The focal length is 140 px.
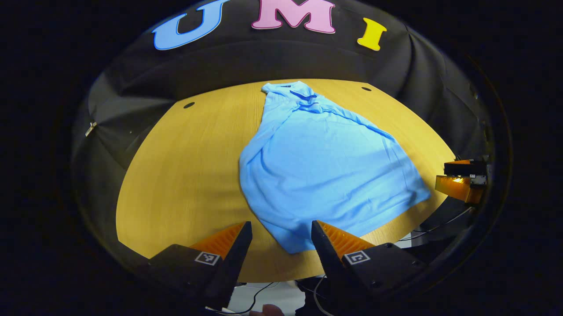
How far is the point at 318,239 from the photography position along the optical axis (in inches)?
4.27

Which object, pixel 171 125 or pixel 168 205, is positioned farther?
pixel 171 125

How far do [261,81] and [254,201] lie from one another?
61.3 cm

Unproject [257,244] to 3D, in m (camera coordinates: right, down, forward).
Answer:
(-0.028, 0.121, 0.148)

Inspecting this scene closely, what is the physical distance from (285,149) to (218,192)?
0.461 ft

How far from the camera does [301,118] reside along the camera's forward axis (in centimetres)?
31.4

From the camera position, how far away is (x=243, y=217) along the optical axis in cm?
17.5

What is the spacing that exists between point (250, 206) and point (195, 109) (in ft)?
1.469

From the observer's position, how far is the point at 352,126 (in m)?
0.292

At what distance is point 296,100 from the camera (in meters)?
0.347

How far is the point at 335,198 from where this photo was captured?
18.3cm

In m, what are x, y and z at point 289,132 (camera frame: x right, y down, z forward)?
(0.019, -0.066, 0.281)

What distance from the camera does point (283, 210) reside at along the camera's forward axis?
177mm

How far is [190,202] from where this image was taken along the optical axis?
0.187 m

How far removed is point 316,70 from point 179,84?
64.6 cm

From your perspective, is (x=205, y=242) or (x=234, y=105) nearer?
(x=205, y=242)

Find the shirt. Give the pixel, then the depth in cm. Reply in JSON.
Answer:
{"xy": [316, 171], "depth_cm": 21.6}

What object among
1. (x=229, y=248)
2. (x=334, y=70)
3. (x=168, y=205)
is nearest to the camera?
(x=229, y=248)
